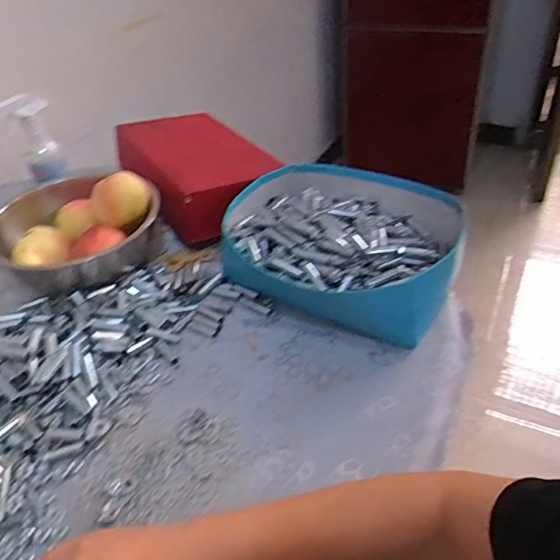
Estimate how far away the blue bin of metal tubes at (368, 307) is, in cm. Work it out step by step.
Edge pixels: (230, 203), (452, 285)
Physical span ≈ 31.8 cm
Span in the image = √((452 − 230)² + (285 − 203)²) = 237 px
Focal length ≈ 530 px
Depth = focal length × physical span / span in the image = 530 × 31.8 / 237 = 71.1 cm
